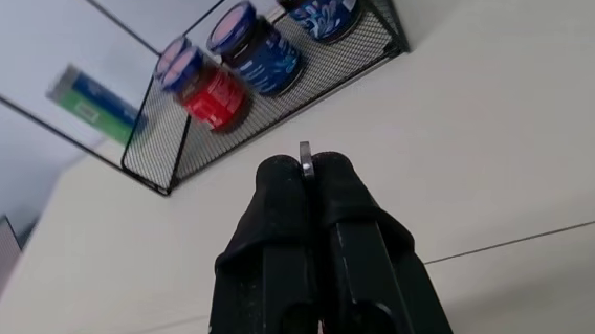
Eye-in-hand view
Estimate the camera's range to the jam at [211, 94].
15.8 inches.
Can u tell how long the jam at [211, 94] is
3.6 inches.
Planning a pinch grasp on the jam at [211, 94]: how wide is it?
2.2 inches.
